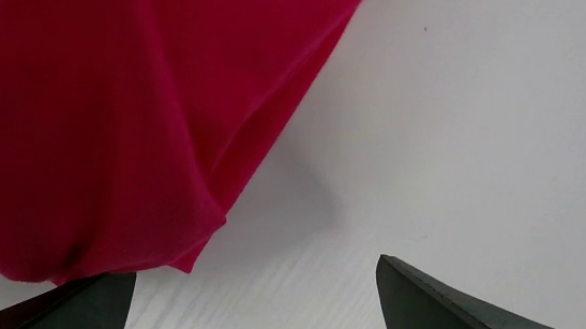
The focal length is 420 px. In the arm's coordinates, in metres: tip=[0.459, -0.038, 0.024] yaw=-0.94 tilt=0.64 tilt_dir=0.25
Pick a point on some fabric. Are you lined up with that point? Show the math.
Fabric: pixel (104, 95)
Spot straight below the gripper: (243, 248)
Gap right in the picture: about -0.044 m
Gap up in the picture: about 0.058 m
Picture right, in the arm's axes = (cos(yaw), sin(yaw)) = (cos(-0.94), sin(-0.94)) = (0.590, -0.808)
Picture up, in the arm's axes = (-sin(yaw), cos(yaw)) = (0.808, 0.590)
Move = gap right * picture right + gap up * picture up = -0.044 * (0.590, -0.808) + 0.058 * (0.808, 0.590) = (0.021, 0.070) m
Goal = tip + move = (0.459, -0.038) + (0.021, 0.070) = (0.480, 0.032) m
Distance to move = sqrt(0.021^2 + 0.070^2) = 0.073 m
Lined up (within 0.02 m)? 0.073 >= 0.02, so no
